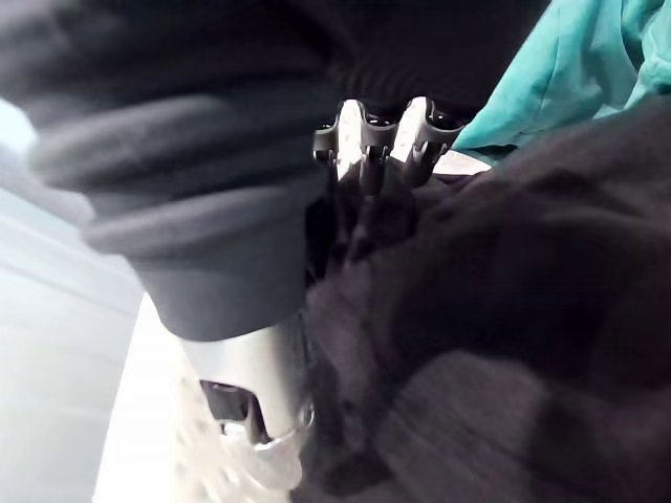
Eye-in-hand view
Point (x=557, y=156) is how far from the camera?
It's roughly 14.3cm from the lens.
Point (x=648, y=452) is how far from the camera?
It's roughly 6.1cm from the lens.
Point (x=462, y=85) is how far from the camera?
It's roughly 6.5cm from the lens.
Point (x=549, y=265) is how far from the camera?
It's roughly 11.6cm from the lens.
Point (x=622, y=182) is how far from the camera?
It's roughly 12.5cm from the lens.
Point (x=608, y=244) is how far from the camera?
It's roughly 11.2cm from the lens.
